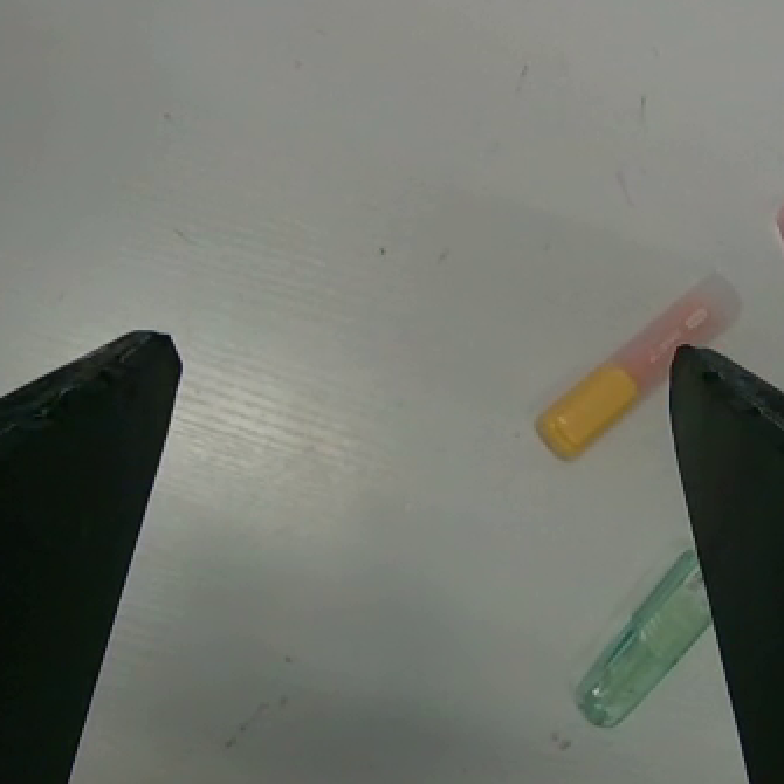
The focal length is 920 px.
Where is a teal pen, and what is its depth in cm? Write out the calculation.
Location: (675, 614)
Edges: (627, 624), (675, 662)
Size in pixels = √((675 - 627)² + (662 - 624)²) = 61 px
Physical size ≈ 2.5 cm
Depth = focal length × physical size / size in pixels = 920 × 2.5 / 61 = 37.7 cm
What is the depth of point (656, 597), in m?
0.393
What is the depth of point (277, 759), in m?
0.356
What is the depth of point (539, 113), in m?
0.454
